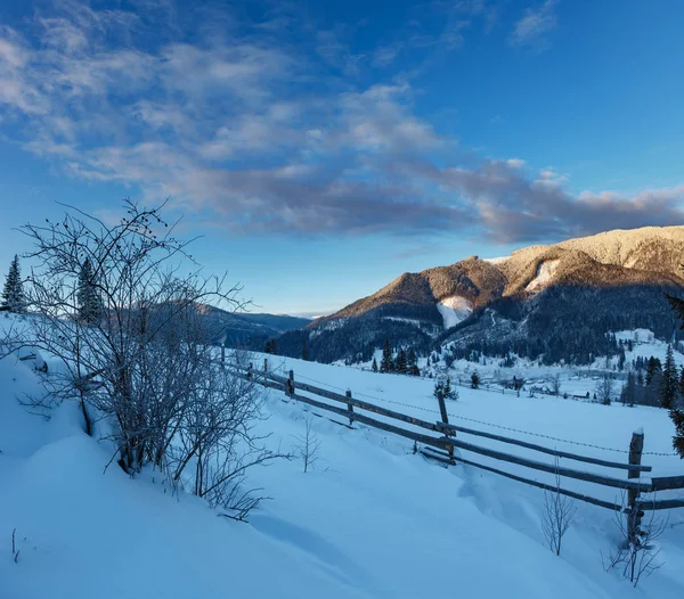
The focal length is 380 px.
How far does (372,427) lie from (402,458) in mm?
3043

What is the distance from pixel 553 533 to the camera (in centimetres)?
498

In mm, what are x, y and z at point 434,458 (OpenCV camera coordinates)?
(2180, 3731, 8812)

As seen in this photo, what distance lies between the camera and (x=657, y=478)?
19.9ft

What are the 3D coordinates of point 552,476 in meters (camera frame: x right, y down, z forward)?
(5.10, 4.30, 9.10)

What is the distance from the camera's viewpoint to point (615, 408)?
21250 millimetres

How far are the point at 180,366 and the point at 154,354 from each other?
0.92 ft

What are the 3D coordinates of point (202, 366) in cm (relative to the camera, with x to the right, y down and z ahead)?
(-154, 74, 415)

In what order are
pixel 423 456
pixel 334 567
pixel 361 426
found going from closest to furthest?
pixel 334 567 < pixel 423 456 < pixel 361 426

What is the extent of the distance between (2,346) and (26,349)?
471mm

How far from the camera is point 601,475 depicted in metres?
6.39

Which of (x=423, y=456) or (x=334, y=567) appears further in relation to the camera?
(x=423, y=456)

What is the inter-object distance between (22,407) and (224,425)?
1.98m

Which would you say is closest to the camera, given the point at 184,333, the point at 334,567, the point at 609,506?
the point at 334,567

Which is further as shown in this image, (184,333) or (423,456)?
(423,456)

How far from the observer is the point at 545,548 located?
4.82 meters

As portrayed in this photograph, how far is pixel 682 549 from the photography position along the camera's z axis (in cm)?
582

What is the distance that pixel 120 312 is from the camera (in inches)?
146

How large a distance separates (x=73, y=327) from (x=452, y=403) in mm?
20101

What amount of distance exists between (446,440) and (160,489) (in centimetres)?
667

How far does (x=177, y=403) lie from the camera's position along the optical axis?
3.95 metres

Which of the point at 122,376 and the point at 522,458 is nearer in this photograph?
the point at 122,376

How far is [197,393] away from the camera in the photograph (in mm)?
4203
